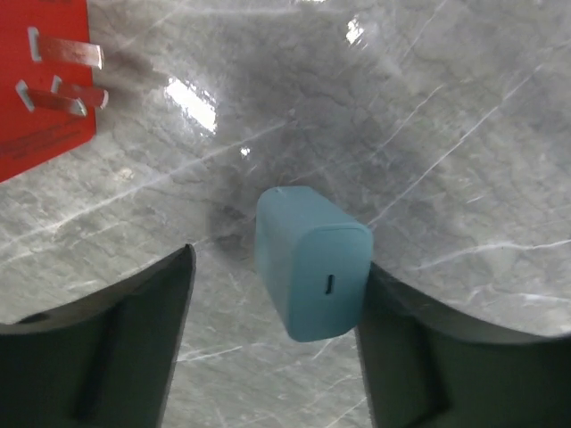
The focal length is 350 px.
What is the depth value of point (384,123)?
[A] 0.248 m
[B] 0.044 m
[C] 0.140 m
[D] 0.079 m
[C]
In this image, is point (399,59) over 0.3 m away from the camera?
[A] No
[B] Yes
[A]
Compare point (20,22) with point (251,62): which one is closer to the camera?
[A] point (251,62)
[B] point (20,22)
[B]
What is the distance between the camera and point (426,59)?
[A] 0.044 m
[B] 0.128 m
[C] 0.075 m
[B]
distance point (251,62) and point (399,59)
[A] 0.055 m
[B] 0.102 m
[A]
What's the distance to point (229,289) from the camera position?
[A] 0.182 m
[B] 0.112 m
[A]
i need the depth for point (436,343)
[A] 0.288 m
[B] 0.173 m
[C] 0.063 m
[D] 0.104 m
[C]
